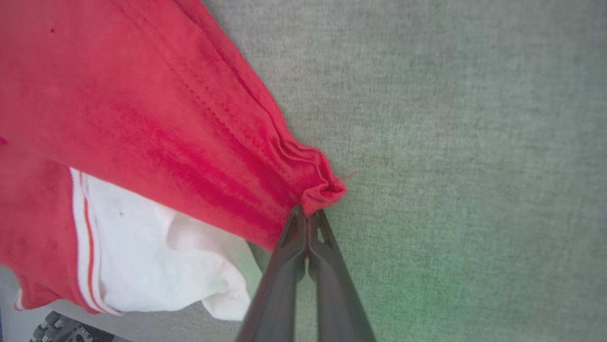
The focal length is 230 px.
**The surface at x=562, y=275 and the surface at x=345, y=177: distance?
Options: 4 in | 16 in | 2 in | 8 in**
4 in

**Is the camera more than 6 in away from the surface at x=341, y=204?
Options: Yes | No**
No

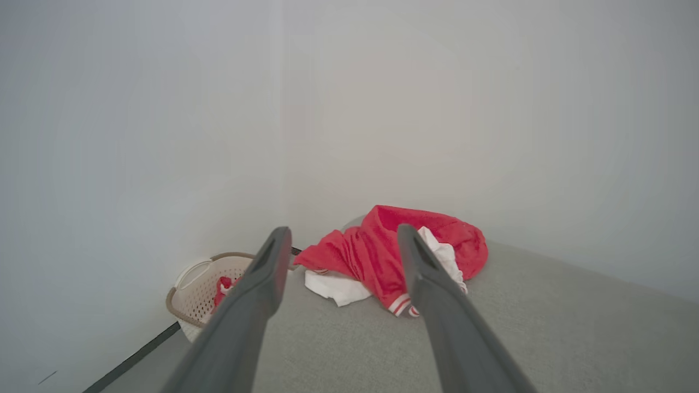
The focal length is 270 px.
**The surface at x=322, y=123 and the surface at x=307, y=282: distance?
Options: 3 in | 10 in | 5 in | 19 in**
19 in

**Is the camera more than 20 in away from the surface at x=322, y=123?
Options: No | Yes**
Yes

